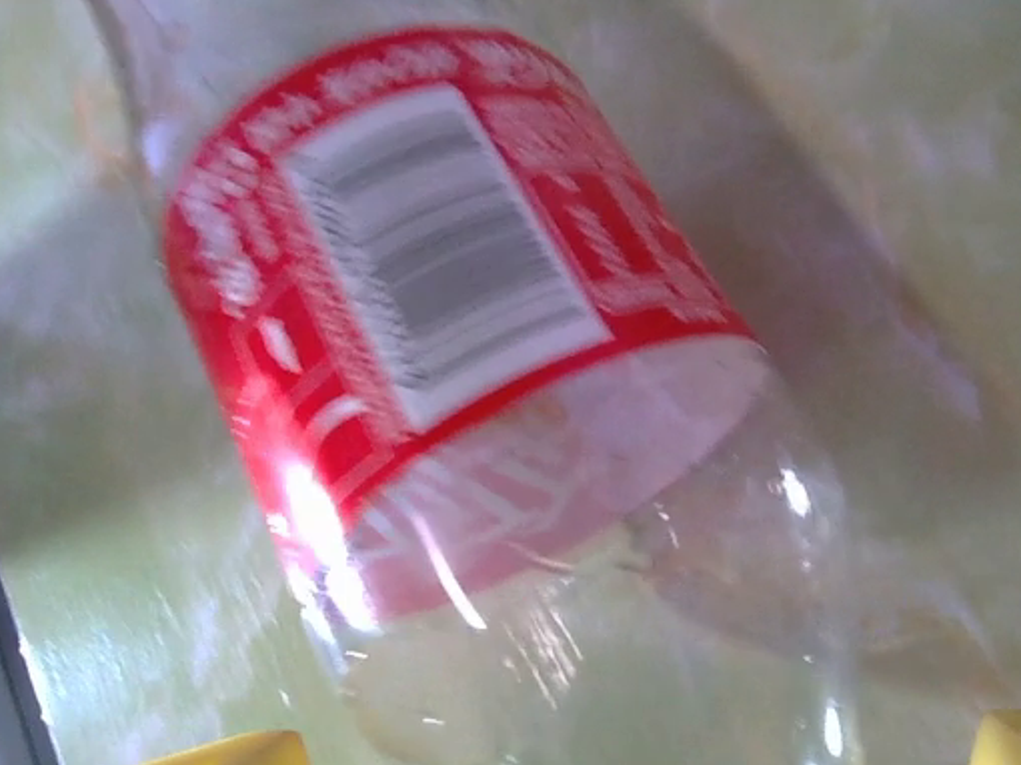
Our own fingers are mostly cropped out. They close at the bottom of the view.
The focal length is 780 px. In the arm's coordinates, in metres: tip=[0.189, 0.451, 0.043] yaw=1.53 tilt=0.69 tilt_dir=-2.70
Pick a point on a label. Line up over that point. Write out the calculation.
Label: pixel (381, 203)
Where the gripper would land: (690, 729)
Offset right in the picture ~ -0.018 m
Offset up in the picture ~ 0.061 m
Picture right, in the arm's axes = (cos(yaw), sin(yaw)) = (cos(1.53), sin(1.53)) = (0.041, 0.999)
Picture up, in the arm's axes = (-sin(yaw), cos(yaw)) = (-0.999, 0.041)
Move = offset right * picture right + offset up * picture up = -0.018 * (0.041, 0.999) + 0.061 * (-0.999, 0.041) = (-0.062, -0.015) m
Goal = tip + move = (0.189, 0.451) + (-0.062, -0.015) = (0.127, 0.436) m
Distance to move = sqrt((-0.062)**2 + (-0.015)**2) = 0.064 m
Lined up already (within 0.02 m)? 0.064 >= 0.02, so no
